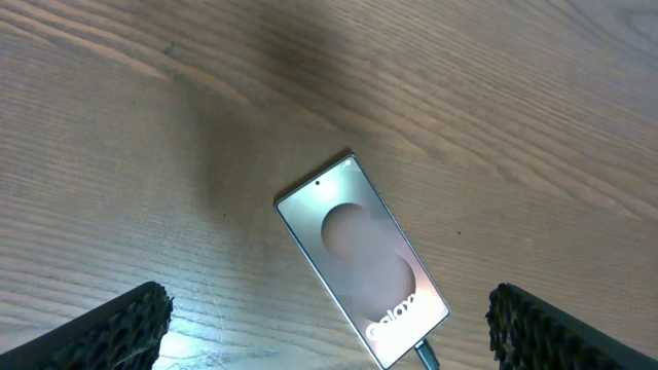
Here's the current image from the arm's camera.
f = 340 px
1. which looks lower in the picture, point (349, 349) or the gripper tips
Point (349, 349).
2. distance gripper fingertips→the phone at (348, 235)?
17.1 cm.
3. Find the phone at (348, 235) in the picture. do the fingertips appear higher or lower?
Lower.
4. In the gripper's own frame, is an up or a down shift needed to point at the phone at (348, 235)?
Down.
